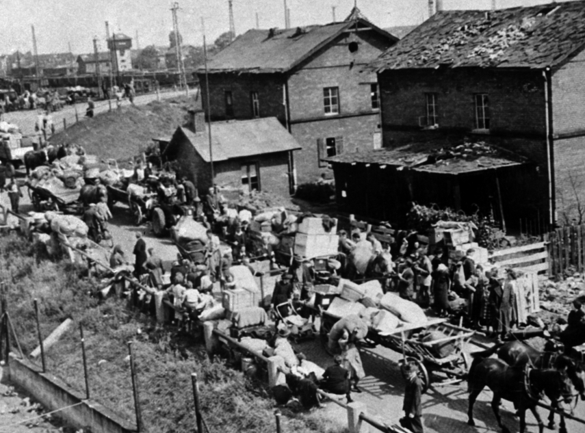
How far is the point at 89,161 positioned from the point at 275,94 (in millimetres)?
9695

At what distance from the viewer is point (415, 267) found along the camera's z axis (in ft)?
70.4

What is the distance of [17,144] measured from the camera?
126 ft

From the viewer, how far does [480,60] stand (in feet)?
99.1

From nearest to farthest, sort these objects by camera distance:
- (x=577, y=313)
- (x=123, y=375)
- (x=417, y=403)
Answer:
(x=417, y=403)
(x=577, y=313)
(x=123, y=375)

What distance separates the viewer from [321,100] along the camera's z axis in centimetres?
4168

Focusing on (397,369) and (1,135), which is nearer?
(397,369)

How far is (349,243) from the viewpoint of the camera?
2332 cm

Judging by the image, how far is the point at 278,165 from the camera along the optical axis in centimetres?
3863

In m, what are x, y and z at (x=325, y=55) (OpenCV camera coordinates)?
(1.62, -7.95, 41.52)

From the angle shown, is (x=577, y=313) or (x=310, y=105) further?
(x=310, y=105)

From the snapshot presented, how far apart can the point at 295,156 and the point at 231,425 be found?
25.0 metres

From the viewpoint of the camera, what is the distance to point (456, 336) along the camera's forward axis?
52.5 ft

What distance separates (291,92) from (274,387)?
86.2 feet

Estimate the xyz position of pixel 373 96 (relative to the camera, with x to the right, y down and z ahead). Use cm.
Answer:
(418, -619, 4329)

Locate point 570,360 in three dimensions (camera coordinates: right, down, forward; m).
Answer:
(4.57, 2.36, 13.79)

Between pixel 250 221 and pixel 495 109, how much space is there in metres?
9.79

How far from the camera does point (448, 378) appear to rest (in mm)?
16090

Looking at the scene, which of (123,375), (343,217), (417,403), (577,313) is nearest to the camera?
(417,403)

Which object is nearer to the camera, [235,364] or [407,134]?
[235,364]

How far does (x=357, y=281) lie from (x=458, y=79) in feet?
41.1

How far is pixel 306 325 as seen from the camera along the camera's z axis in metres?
19.5

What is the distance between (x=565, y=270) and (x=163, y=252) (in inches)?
489
